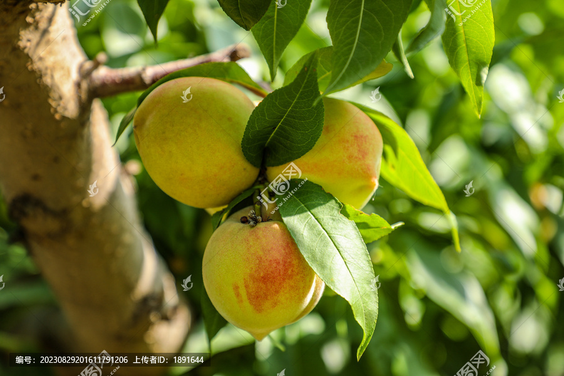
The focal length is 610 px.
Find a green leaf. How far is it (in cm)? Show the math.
Position in the image: (332, 249)
Edge pixels: (292, 179), (373, 331)
Size in the image = sqrt((373 - 292)**2 + (331 - 179)**2) = 172 px
True size ~ 8.7 cm
Depth = focal length * true size / size in the image = 610 * 8.7 / 172 = 30.9 cm
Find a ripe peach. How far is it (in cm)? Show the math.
Position in the image: (259, 276)
Edge pixels: (217, 228), (297, 319)
Size in the image = sqrt((297 - 217)**2 + (319 - 228)**2) = 121 px
True size ~ 6.3 cm
Depth = focal length * true size / size in the image = 610 * 6.3 / 121 = 31.8 cm
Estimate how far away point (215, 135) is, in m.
0.332
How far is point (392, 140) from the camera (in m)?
0.394
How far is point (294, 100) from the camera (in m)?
0.312
